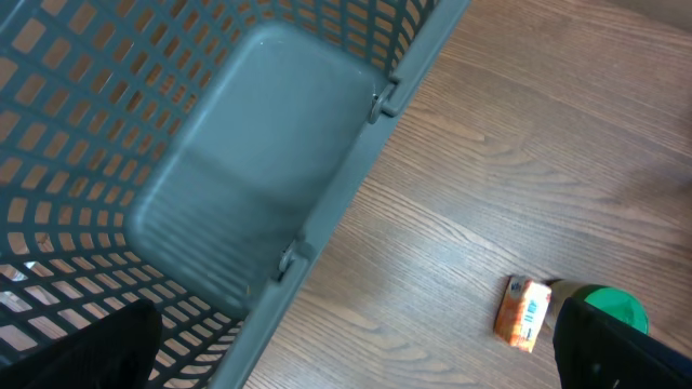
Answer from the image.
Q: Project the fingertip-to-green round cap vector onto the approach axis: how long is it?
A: 198 mm
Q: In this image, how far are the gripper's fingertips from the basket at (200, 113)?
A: 447 mm
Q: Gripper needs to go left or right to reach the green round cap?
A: Right
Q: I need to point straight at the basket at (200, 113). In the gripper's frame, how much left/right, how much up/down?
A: Left: 198 mm, down: 36 mm
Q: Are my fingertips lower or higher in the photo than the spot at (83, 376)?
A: Higher
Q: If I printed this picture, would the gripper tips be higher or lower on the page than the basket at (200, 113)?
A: Lower
